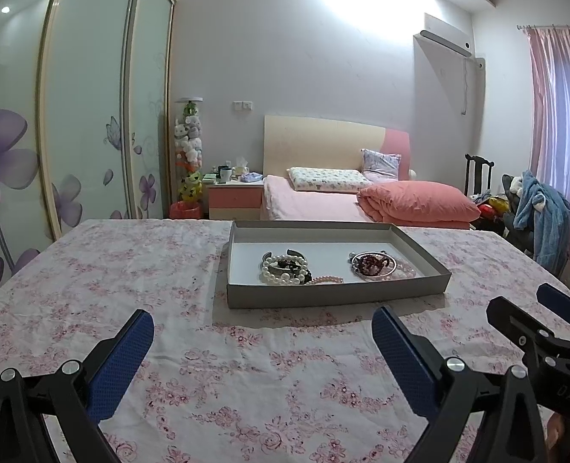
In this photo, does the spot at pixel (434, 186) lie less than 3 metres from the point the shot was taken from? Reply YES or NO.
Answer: YES
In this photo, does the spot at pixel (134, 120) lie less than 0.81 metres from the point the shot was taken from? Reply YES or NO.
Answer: NO
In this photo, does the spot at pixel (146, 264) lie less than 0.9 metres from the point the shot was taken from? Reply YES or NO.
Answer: YES
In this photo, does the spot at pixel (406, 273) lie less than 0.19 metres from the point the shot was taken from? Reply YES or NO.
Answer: NO
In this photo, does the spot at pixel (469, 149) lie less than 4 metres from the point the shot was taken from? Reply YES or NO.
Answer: YES
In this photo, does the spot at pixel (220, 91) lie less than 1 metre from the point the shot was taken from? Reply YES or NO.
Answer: NO
